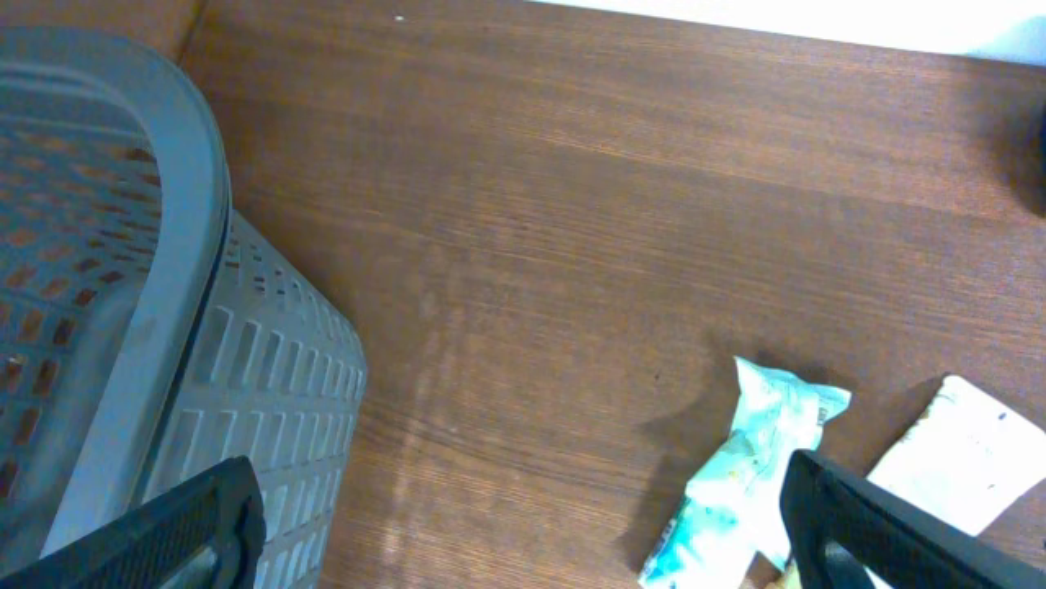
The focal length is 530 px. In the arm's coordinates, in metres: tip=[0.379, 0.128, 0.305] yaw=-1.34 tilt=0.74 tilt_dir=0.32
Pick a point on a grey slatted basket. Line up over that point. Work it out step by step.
Grey slatted basket: at (183, 357)
Where the gripper would land: (559, 457)
Error right in the image: about -0.103 m
Error up in the image: about 0.031 m
Image right, in the arm's axes = (cos(yaw), sin(yaw)) = (cos(-1.34), sin(-1.34)) = (0.229, -0.973)
Image up, in the arm's axes = (-sin(yaw), cos(yaw)) = (0.973, 0.229)
Move = error right * image right + error up * image up = -0.103 * (0.229, -0.973) + 0.031 * (0.973, 0.229) = (0.007, 0.107) m
Target = tip + move = (0.379, 0.128) + (0.007, 0.107) = (0.386, 0.235) m
Distance to move = sqrt(0.007^2 + 0.107^2) = 0.107 m
Lined up already (within 0.02 m)? 0.107 >= 0.02, so no
